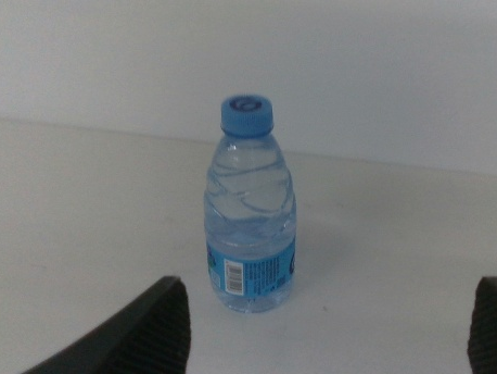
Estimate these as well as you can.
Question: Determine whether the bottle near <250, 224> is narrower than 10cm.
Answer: yes

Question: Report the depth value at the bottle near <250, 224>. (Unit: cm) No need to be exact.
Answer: ~32cm

